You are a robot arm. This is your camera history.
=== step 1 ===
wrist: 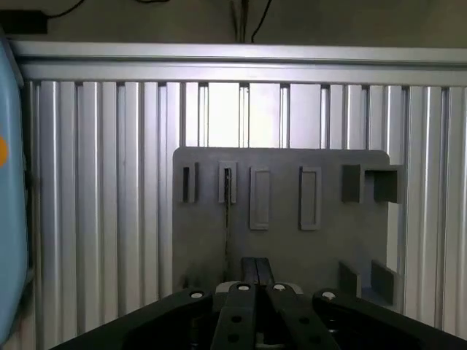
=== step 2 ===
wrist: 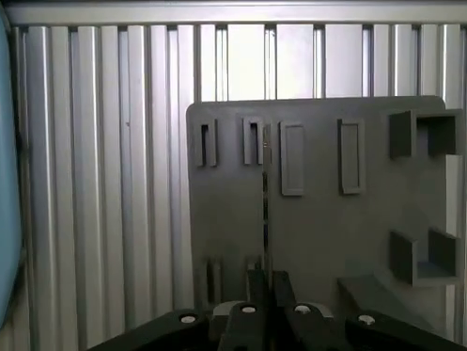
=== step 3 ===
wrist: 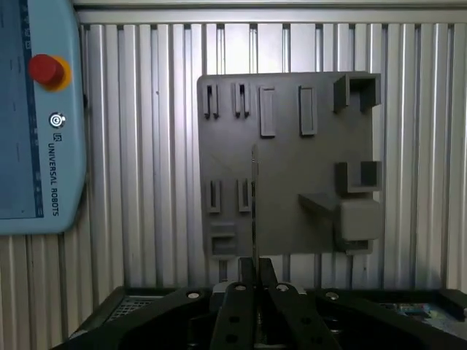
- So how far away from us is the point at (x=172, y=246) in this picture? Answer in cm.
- approx. 35.2 centimetres
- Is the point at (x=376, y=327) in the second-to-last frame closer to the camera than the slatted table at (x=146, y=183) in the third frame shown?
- yes
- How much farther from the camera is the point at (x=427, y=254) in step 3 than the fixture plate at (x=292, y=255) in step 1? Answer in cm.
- 8.3 centimetres
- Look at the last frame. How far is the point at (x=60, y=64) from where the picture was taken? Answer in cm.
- approx. 30.2 centimetres
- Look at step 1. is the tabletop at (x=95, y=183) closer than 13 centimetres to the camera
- no
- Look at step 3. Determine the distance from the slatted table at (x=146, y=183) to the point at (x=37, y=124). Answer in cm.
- approx. 13.1 centimetres
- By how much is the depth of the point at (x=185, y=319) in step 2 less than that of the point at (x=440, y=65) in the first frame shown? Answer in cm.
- 18.2 centimetres
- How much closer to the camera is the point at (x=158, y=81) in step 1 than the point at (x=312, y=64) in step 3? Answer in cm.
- 6.7 centimetres
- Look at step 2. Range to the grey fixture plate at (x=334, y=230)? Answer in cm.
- approx. 29.7 centimetres
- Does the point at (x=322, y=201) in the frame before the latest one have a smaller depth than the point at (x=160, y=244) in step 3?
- yes
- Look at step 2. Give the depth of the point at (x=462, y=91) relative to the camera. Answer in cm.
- approx. 30.0 centimetres
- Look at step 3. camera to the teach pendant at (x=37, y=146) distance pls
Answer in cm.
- approx. 30.9 centimetres
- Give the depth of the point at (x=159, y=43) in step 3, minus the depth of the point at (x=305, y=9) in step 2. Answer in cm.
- 4.7 centimetres
